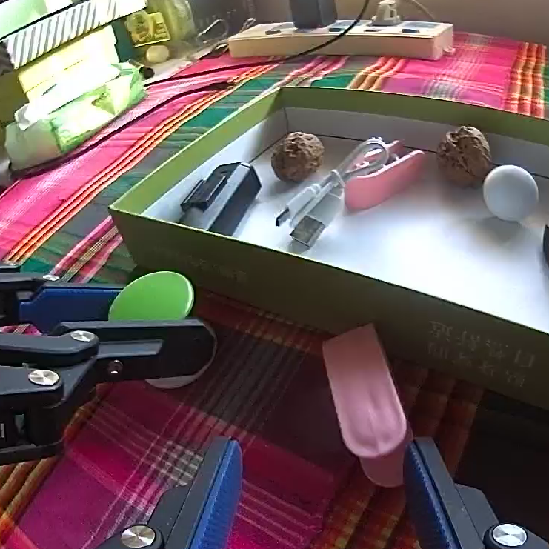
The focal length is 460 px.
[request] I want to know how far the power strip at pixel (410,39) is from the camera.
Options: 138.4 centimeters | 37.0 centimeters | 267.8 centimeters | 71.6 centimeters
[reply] 37.0 centimeters
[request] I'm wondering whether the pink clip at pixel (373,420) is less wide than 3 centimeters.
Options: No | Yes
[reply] Yes
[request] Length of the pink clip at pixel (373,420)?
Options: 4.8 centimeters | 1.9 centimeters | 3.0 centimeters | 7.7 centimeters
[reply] 4.8 centimeters
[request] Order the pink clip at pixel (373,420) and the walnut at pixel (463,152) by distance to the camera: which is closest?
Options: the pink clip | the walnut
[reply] the pink clip
